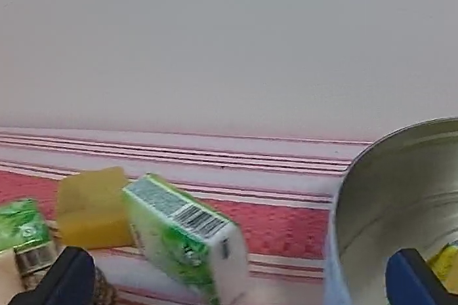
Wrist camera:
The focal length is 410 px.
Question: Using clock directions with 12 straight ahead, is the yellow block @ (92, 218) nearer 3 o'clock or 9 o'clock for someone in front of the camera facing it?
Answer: 3 o'clock

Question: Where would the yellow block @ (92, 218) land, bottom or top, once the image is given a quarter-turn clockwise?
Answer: top

